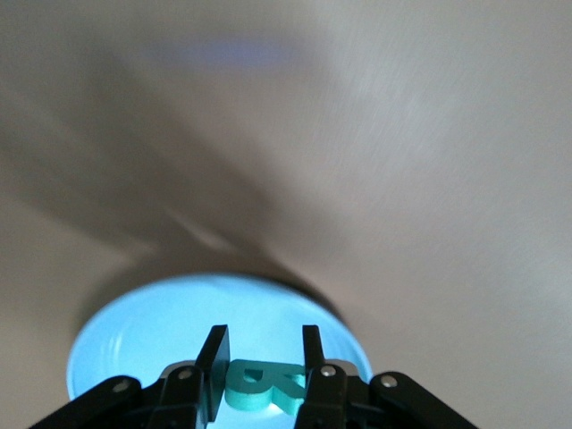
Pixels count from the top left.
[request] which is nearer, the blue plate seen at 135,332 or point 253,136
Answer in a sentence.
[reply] Of the blue plate seen at 135,332 and point 253,136, nearest the camera position is point 253,136.
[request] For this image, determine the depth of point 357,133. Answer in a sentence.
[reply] Point 357,133 sits 18 cm from the camera.
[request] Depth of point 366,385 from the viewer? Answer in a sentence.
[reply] The depth of point 366,385 is 11 cm.
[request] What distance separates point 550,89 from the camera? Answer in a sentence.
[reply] The distance between the camera and point 550,89 comes out to 17 cm.
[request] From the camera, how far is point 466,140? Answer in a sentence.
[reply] The distance between the lens and point 466,140 is 18 cm.
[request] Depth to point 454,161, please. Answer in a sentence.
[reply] Point 454,161 appears at a camera distance of 19 cm.
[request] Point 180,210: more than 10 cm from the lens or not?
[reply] Yes
